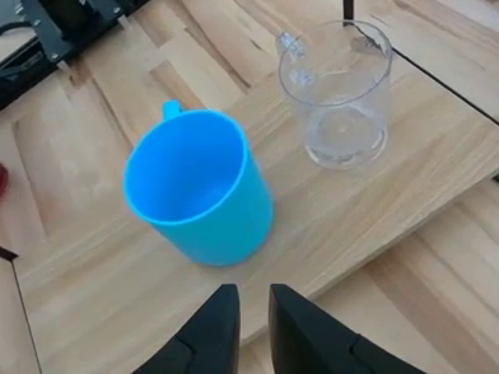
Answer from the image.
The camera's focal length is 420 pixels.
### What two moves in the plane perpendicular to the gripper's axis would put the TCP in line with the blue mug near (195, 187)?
Shift 1.3 in to the left and 1.2 in down.

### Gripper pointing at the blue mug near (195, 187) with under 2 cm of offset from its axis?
No

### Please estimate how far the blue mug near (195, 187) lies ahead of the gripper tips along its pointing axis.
About 9.3 in along the axis.

